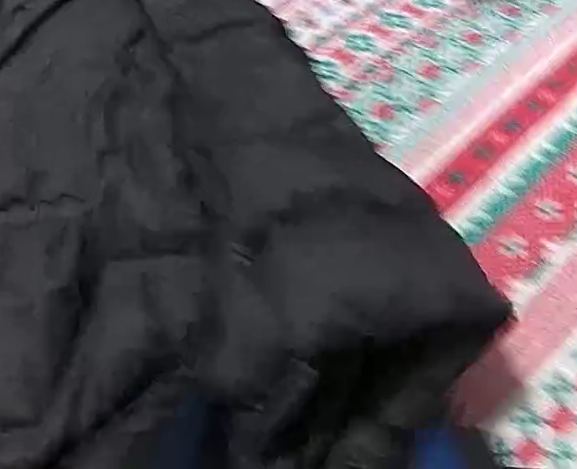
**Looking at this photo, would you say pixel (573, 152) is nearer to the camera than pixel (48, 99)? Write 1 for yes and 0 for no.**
1

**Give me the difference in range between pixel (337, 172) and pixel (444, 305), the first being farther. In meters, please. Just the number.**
0.024

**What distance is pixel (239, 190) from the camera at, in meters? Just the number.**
0.131

